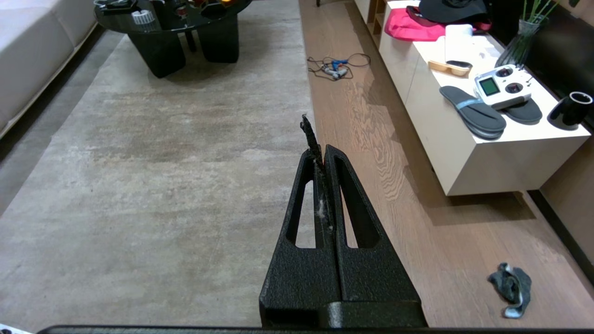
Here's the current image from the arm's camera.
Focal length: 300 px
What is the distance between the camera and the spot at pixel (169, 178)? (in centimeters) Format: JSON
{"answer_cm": 141.5}

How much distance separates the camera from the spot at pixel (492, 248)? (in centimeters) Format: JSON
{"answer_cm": 114.2}

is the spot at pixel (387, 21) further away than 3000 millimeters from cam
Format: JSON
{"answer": false}

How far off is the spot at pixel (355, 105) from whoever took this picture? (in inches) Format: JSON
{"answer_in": 68.3}

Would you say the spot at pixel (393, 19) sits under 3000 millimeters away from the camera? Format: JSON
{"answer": true}

